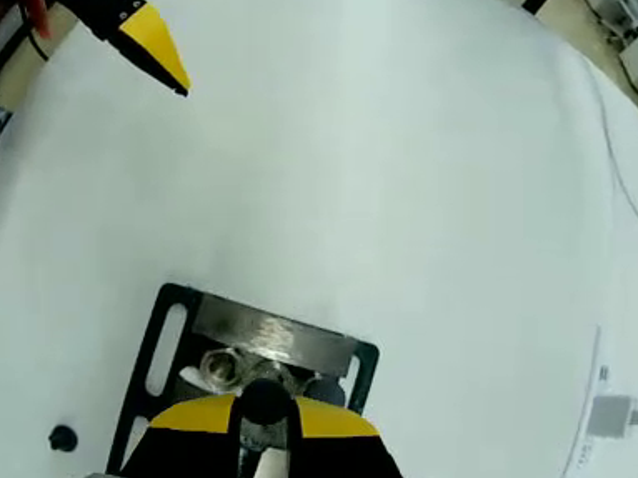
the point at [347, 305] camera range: 21.6 centimeters.
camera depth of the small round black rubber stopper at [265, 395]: 11.8 centimeters.
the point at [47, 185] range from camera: 18.7 centimeters.
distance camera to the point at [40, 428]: 14.8 centimeters.
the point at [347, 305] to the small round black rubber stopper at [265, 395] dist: 10.5 centimeters.
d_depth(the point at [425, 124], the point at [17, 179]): 8.6 centimeters.
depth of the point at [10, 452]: 13.5 centimeters.
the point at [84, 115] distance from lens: 20.5 centimeters.
